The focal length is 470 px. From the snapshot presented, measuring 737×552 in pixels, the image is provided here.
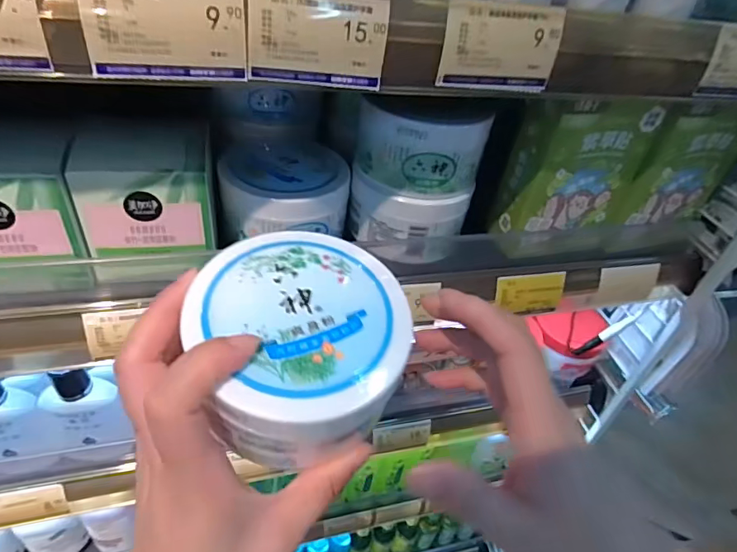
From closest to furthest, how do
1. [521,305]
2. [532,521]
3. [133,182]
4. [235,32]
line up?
[532,521] < [235,32] < [133,182] < [521,305]

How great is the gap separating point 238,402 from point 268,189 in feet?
0.625

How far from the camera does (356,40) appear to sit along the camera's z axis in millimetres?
227

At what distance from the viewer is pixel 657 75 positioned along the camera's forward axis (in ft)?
0.979

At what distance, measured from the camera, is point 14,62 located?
7.74 inches

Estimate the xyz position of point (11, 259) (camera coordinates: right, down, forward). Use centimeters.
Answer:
(-21.4, -1.0, 28.5)

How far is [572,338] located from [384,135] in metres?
0.349

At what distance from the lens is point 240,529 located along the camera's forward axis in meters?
0.184

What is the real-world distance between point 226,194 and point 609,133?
0.908 feet

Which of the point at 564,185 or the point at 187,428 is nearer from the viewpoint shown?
the point at 187,428

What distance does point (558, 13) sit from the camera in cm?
24.8

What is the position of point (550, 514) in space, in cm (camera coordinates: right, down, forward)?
(7.2, 9.5, 18.8)

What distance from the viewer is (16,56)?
195mm

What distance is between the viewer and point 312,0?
0.214 metres

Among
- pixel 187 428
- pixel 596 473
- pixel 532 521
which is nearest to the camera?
pixel 187 428

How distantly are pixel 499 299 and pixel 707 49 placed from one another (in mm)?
212

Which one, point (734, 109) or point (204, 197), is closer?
point (204, 197)

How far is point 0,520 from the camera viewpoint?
1.335ft

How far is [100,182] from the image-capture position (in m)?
0.271

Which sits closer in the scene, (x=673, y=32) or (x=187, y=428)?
(x=187, y=428)

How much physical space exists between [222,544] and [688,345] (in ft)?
1.583

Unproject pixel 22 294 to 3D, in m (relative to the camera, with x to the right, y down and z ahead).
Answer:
(-0.220, 0.012, 0.301)

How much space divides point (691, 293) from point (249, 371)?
44.9cm
